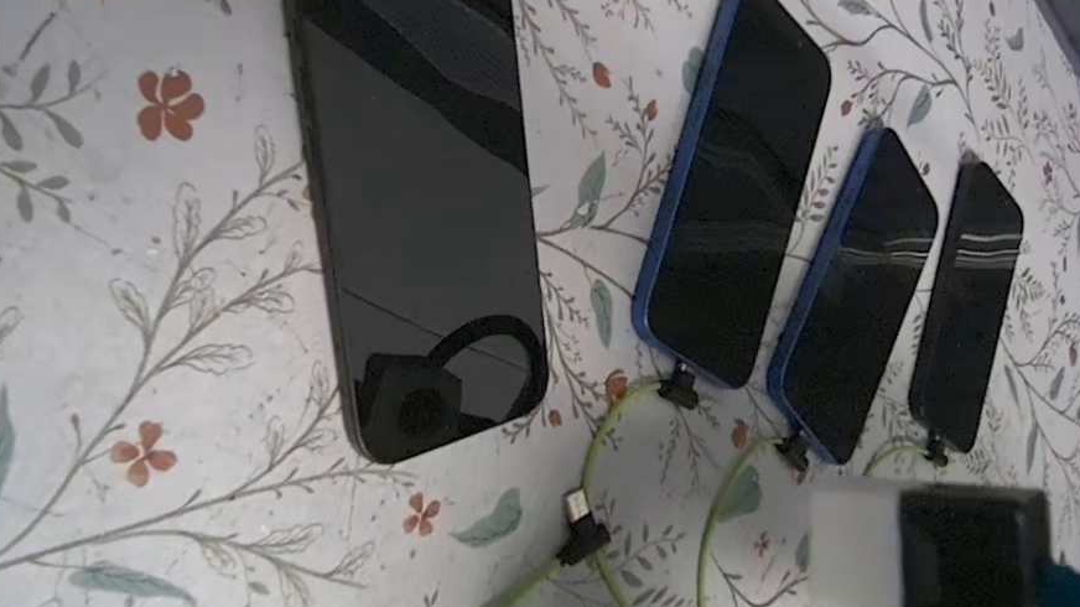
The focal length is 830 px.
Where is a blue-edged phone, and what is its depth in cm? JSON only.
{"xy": [855, 295], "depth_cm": 39.2}
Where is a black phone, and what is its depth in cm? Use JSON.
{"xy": [986, 223], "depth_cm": 47.9}
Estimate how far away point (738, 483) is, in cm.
35.1
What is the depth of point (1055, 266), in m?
0.568
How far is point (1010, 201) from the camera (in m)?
0.495
